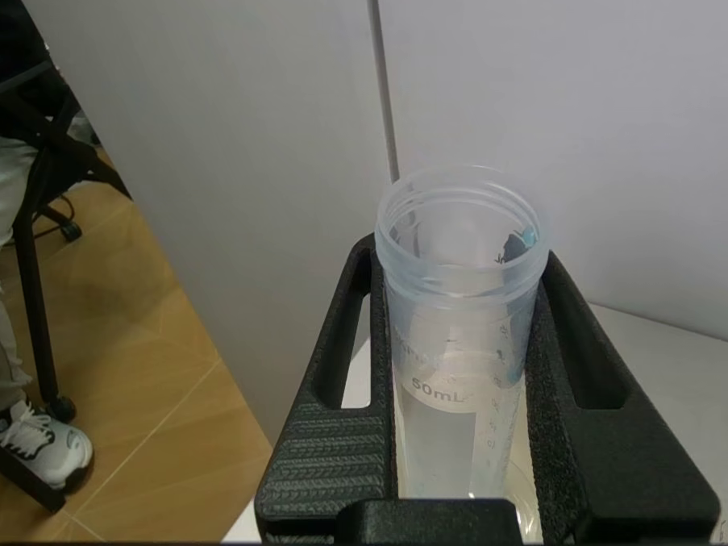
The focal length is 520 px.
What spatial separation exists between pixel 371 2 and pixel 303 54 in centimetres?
6.9

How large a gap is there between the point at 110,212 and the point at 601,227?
204.9 centimetres

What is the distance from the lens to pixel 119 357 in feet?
4.83

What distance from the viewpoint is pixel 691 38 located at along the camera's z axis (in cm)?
20.2

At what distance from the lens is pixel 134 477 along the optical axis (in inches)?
46.80

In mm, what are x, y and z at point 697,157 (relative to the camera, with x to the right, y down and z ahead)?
(157, -54, 231)

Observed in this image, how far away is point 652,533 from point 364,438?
0.127ft

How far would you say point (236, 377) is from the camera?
977 mm

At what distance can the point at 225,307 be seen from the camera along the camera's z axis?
76.3 cm

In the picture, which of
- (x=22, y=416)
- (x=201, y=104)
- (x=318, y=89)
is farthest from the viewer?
(x=22, y=416)

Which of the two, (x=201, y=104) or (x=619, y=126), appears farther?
(x=201, y=104)

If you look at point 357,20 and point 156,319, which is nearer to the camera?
point 357,20

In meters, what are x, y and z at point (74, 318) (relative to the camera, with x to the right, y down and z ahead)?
(-0.865, 0.135, 1.631)

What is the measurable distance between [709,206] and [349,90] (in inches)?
8.43

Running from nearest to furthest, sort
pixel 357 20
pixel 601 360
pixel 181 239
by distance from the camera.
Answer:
pixel 601 360 < pixel 357 20 < pixel 181 239

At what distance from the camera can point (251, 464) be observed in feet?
3.79

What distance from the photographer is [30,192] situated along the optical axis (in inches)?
45.14

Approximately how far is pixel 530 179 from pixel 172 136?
37.7 cm

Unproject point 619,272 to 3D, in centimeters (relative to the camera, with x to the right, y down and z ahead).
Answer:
(15.3, 0.0, 29.8)

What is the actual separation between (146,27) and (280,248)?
0.756ft

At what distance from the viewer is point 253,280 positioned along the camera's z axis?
0.65m

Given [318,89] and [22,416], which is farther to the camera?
[22,416]

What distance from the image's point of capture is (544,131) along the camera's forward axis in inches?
10.48
